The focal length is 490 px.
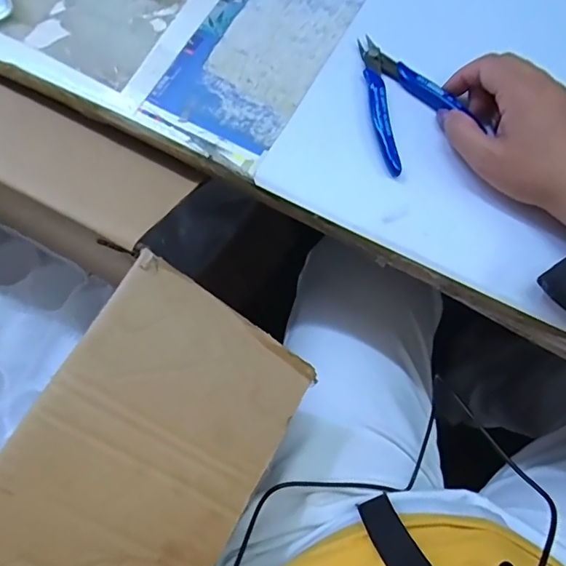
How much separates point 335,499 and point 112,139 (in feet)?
1.144

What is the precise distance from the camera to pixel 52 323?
53.1 cm

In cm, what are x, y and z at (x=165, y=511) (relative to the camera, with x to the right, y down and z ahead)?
(-7.7, 15.0, 31.9)

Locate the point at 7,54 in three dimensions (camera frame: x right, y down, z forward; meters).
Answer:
(-0.223, -0.185, 0.392)

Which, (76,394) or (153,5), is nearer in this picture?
(76,394)

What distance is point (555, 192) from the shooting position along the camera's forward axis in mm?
315

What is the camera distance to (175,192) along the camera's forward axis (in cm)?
37.7

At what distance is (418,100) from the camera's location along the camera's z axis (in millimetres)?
377

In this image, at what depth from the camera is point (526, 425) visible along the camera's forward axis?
0.767 meters

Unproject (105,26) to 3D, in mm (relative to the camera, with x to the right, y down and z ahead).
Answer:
(-147, -211, 400)

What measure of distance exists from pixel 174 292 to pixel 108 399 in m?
0.080

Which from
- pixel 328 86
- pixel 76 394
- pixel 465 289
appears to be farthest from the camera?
pixel 328 86

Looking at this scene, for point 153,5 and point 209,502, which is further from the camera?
point 153,5

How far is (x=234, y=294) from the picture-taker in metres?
0.845

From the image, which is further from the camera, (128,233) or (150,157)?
(150,157)

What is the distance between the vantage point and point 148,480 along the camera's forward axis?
316 mm

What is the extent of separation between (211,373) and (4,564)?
16.0 centimetres

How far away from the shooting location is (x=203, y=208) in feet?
2.515

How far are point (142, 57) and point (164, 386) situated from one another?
262 millimetres

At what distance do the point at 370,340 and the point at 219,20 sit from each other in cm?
31.6

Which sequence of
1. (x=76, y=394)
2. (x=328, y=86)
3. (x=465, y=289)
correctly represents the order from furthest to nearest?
(x=328, y=86)
(x=465, y=289)
(x=76, y=394)

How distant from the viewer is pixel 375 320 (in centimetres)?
47.2

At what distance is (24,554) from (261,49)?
38.9 cm
